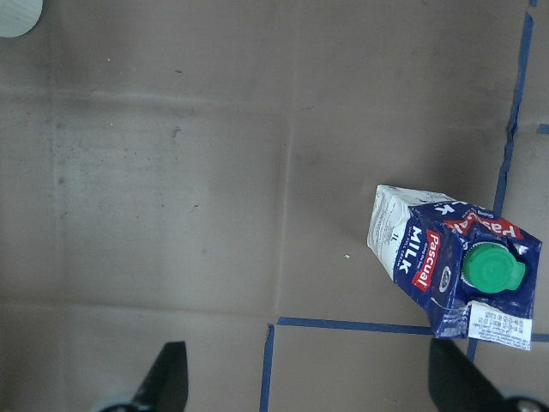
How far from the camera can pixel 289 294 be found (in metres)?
0.453

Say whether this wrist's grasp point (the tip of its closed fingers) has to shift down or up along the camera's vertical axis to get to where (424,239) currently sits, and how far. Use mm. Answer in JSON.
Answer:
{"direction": "up", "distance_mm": 34}

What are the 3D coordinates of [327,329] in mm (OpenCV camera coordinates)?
(60, 141, 461)

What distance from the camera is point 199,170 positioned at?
0.427 m

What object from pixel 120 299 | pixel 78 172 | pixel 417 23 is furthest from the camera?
pixel 120 299

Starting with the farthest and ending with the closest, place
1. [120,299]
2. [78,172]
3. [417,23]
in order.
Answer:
[120,299] → [78,172] → [417,23]

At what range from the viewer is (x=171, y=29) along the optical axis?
0.399 m

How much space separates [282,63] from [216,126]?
0.307 ft

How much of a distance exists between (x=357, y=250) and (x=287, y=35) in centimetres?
23.7

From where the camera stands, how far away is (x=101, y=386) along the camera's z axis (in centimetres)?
47.8

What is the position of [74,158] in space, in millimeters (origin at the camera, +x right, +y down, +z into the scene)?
(-215, -52, 425)

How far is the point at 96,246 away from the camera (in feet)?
1.456

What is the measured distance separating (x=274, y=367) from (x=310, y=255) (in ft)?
0.474

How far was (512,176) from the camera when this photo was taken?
42.5 cm

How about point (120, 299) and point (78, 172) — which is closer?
point (78, 172)

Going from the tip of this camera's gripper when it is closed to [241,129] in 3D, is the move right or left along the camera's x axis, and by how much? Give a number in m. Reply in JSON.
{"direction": "left", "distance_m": 0.048}

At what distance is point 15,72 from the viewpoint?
0.408m

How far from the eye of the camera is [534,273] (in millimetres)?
248

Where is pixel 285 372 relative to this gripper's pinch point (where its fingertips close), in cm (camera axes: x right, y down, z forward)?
(-0.1, 13.8, 31.1)

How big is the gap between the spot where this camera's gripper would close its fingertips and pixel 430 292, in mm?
154

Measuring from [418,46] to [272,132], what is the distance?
0.170 meters

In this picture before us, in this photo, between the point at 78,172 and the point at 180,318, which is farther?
the point at 180,318

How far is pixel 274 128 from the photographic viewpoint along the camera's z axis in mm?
417

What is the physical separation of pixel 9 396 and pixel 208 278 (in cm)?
29.3

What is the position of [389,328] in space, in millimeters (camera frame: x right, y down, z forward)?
(131, 140, 460)

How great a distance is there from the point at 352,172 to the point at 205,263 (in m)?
0.191

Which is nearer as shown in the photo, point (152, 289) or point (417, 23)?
point (417, 23)
